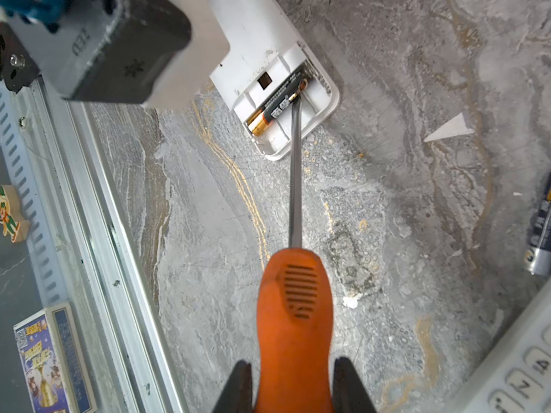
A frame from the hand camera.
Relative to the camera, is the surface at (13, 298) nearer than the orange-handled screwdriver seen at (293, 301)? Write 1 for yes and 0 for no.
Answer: 0
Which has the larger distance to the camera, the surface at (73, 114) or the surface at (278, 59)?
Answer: The surface at (73, 114).
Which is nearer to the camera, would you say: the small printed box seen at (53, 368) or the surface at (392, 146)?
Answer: The surface at (392, 146).
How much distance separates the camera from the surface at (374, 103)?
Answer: 15.8 cm.
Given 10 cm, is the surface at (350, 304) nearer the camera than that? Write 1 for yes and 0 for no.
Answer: 0
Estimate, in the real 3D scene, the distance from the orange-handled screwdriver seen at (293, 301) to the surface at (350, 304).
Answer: 9.2 cm.
